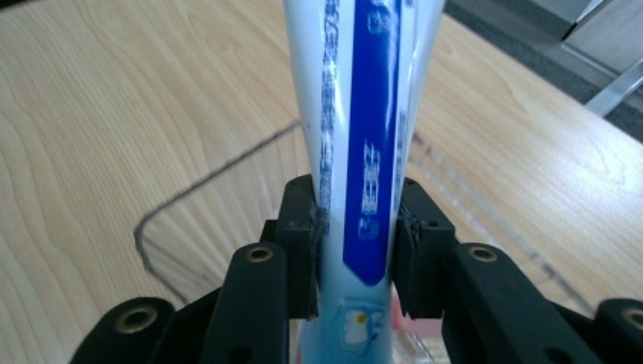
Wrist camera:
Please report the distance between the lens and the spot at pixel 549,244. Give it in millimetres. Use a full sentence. Measured from the camera, the spot at pixel 549,244 is 211 mm away.
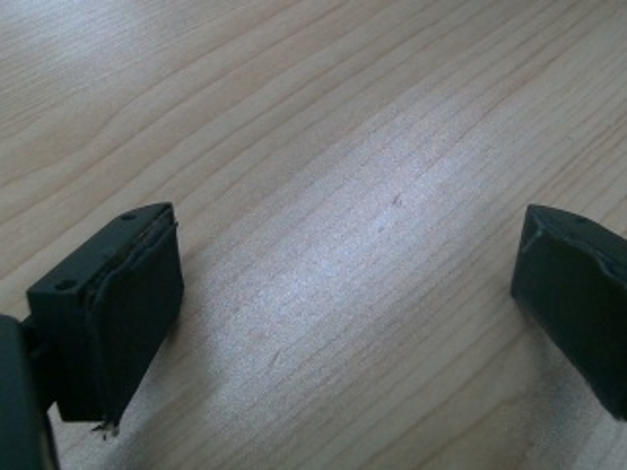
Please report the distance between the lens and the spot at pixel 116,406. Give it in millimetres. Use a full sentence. Measured from the camera, the spot at pixel 116,406 is 69 mm away.
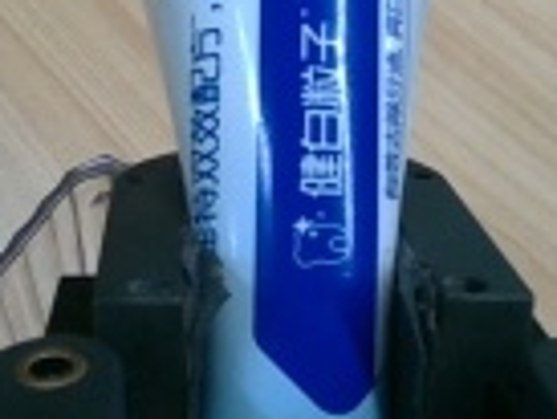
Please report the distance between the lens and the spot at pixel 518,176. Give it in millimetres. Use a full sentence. Measured from the camera, the spot at pixel 518,176 is 280 mm away.
